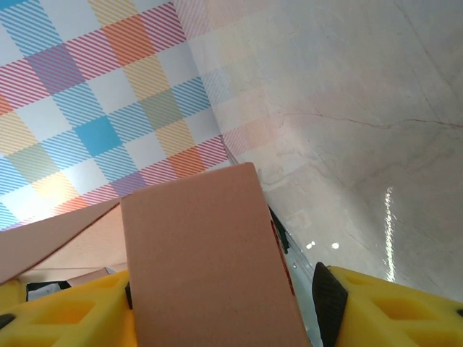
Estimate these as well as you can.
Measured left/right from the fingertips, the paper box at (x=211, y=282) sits 0.6 cm left.
